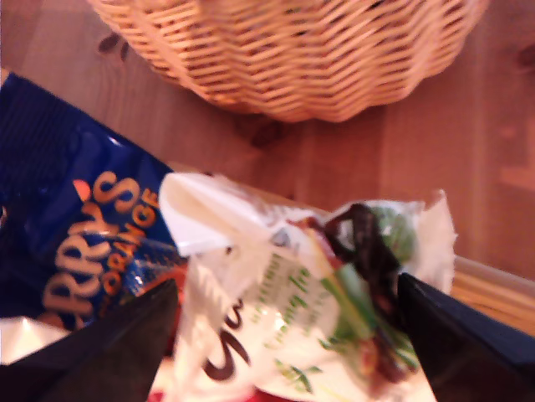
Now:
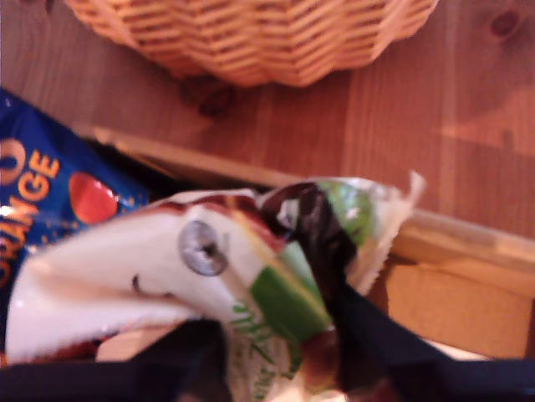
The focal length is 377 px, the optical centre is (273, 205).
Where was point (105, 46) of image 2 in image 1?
[170, 90]
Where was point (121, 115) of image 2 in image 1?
[185, 147]
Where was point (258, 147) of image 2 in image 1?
[302, 174]
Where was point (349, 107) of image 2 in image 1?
[384, 137]
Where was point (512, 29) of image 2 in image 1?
out of view
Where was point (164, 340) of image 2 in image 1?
on the gripper
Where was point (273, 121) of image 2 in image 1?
[315, 151]
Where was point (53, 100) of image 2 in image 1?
[129, 136]
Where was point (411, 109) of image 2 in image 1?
[442, 137]
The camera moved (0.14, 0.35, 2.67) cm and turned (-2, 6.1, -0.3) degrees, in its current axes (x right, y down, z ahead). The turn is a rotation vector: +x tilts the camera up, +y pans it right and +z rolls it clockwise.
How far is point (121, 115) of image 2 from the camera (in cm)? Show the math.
Same point in image 1: (185, 147)
Lens distortion: small
With the camera's turn undone = (185, 147) rotated by (2, -6.1, 0.3) degrees = (141, 131)
Shift in x = 141 - 121 = 20 px
Pixels from centre = 141 - 273 = -132 px
Depth = (focal length * move right - pixels from centre * move ahead) / shift = (377 * 0.14 - (-132) * 2.67) / 20 = (52.78 - (-352.44)) / 20 = 405.22 / 20 = 20.3 cm
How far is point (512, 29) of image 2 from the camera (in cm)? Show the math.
Same point in image 1: out of view, so can't triangulate
Depth ~ 19.1 cm
